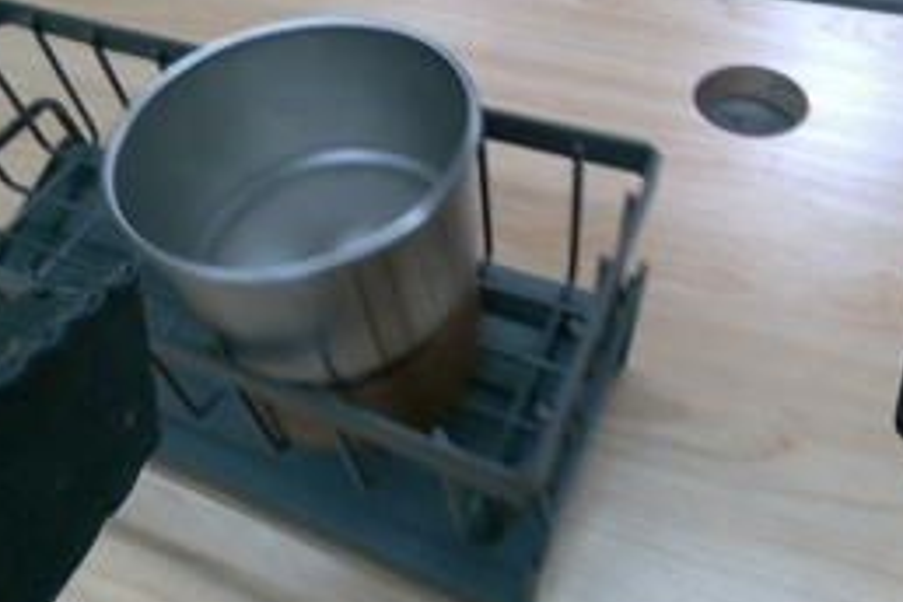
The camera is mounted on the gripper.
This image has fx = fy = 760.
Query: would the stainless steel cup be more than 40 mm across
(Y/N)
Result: Y
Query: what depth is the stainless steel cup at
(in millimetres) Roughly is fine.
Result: approx. 205 mm
